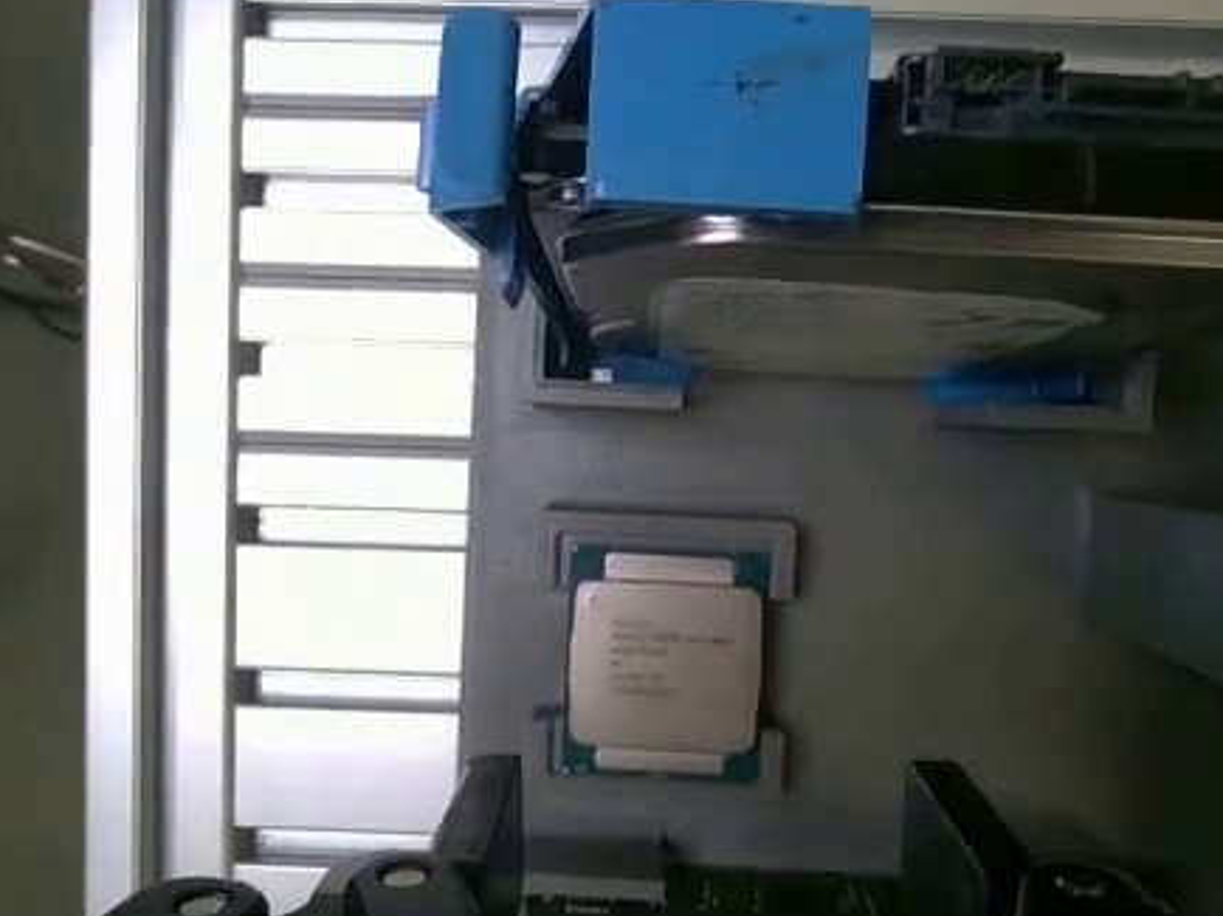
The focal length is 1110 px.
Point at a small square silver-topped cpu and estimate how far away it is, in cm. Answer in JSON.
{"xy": [663, 660], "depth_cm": 24.7}
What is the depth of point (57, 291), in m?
1.070
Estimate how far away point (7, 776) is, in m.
1.118
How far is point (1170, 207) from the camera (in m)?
0.108
